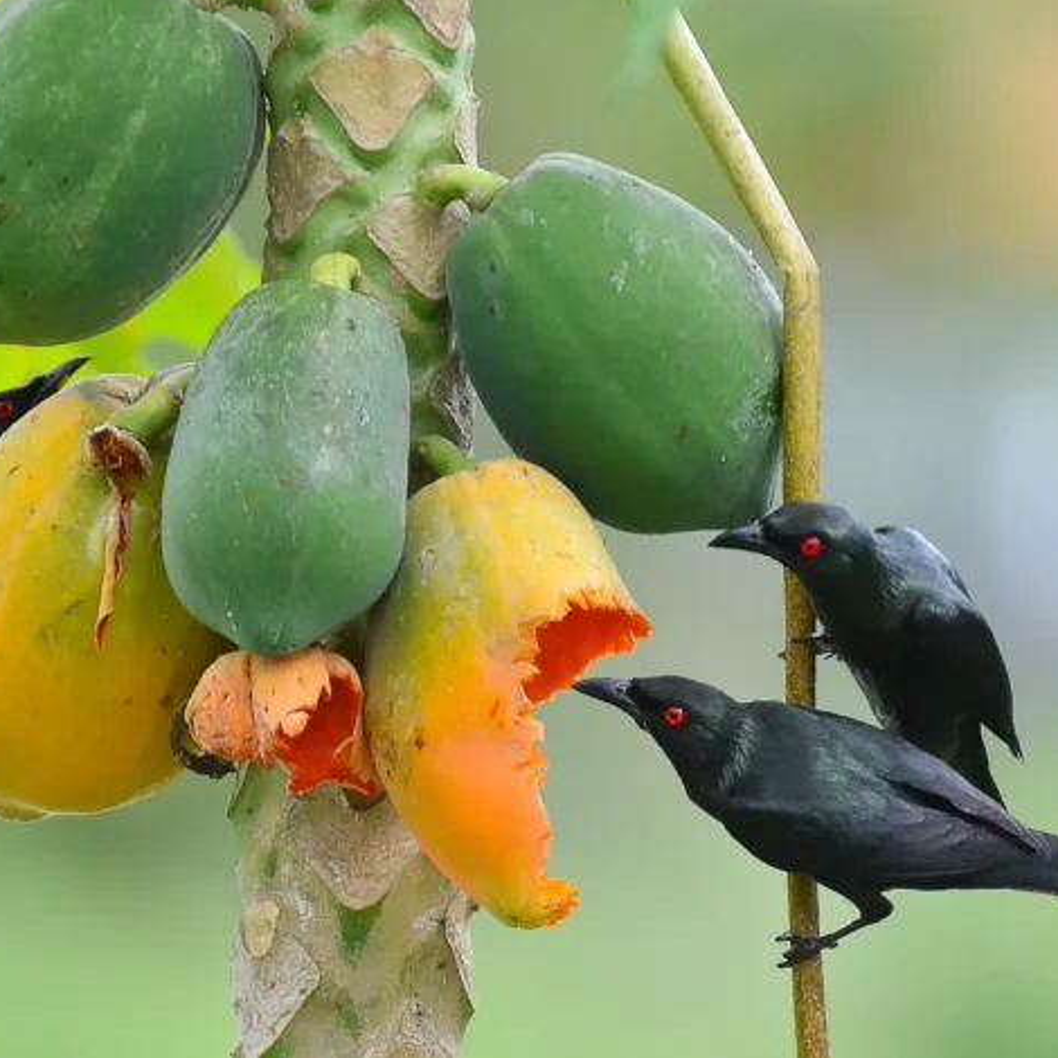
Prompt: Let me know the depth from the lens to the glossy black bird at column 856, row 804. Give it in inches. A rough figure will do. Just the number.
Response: 44

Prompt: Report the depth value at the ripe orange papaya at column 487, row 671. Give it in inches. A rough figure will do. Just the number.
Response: 40

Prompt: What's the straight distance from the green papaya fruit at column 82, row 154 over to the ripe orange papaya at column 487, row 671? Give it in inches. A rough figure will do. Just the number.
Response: 9

